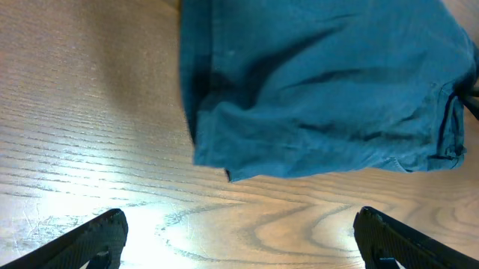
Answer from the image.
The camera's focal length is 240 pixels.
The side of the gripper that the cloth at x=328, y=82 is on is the right.
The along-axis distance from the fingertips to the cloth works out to 23.3 centimeters.
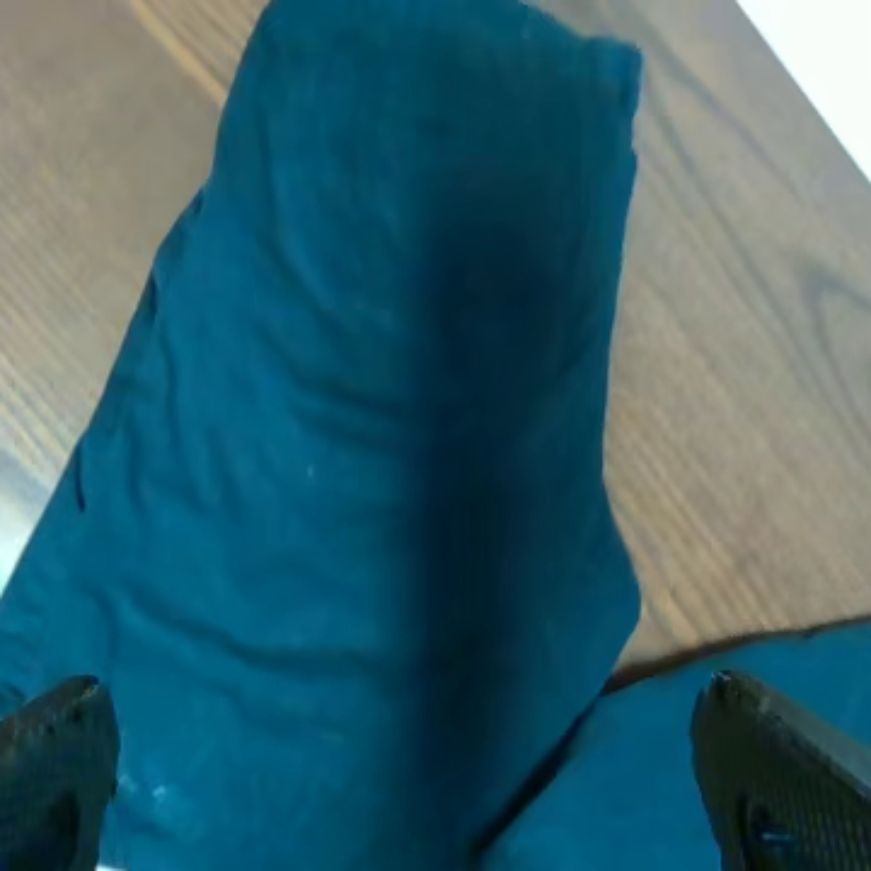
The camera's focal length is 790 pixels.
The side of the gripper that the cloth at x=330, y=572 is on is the left.
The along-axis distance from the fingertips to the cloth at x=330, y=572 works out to 26.0 centimeters.
